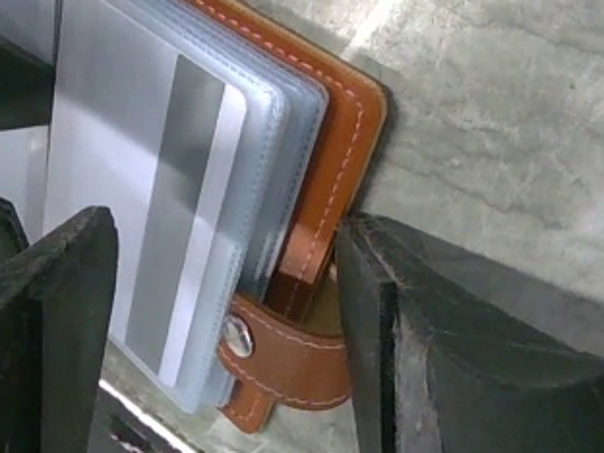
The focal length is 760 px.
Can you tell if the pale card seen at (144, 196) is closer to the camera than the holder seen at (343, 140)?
nope
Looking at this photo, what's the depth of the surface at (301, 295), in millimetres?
159 mm
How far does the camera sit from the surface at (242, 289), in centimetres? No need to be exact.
16 cm
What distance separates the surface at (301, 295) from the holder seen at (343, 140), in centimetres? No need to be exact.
4 cm
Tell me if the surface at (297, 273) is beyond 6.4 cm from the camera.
yep
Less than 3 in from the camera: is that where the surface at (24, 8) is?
nope
